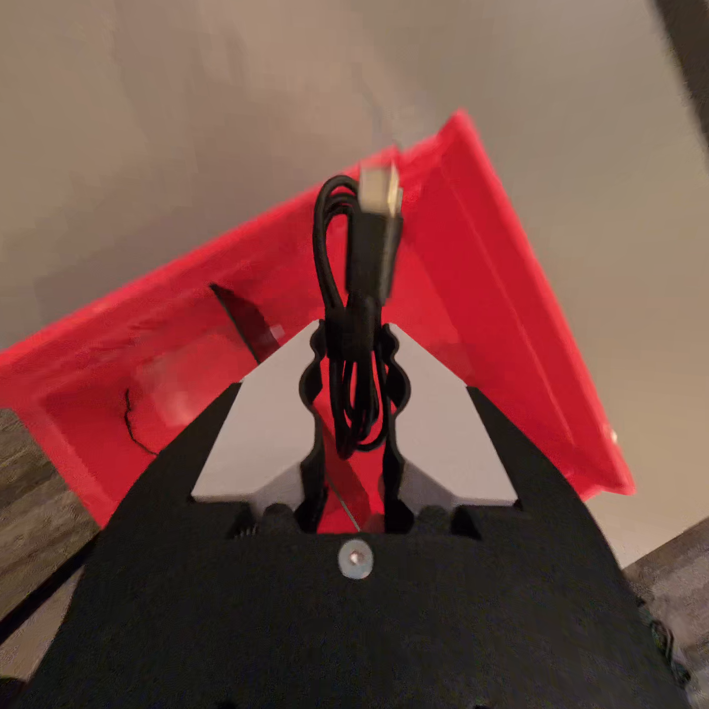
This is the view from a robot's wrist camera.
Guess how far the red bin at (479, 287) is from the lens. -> around 18.4 centimetres
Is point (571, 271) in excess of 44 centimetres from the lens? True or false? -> false
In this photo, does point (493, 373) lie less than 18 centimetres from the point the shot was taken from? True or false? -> false
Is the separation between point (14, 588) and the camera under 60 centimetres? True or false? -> false
